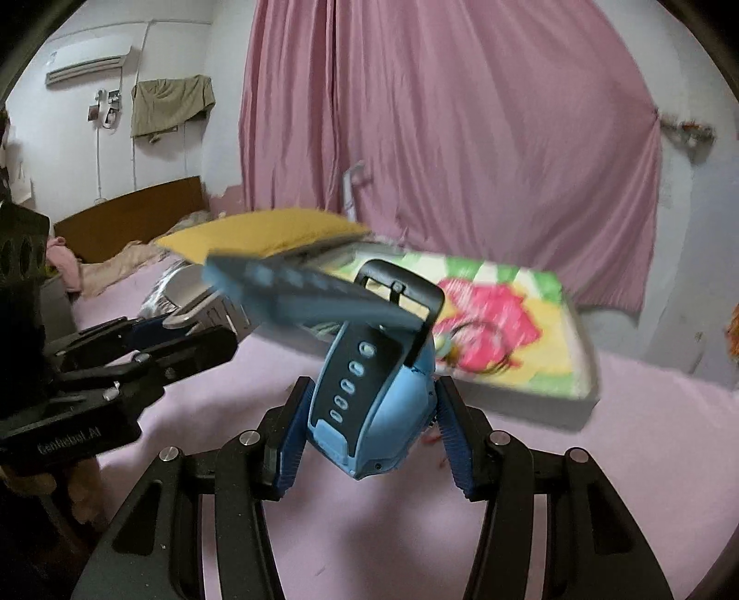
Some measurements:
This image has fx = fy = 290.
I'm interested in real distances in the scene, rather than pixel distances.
Say how far the point at (509, 228) is from the point at (431, 469). -> 121.7 centimetres
Say how far the point at (312, 189) is from the point at (191, 433). -> 159.8 centimetres
Say how far the point at (387, 503) is from the point at (510, 353). -> 18.7 centimetres
Give the depth of the point at (509, 228) relative to the camera. -> 112.1 centimetres
Determine whether the point at (296, 150) or the point at (191, 433) is closer to the camera. -> the point at (191, 433)
Range to the point at (431, 469)? -> 15.9 centimetres
I'm trying to tell which is farther from the camera, the point at (312, 189) or the point at (387, 503). -> the point at (312, 189)
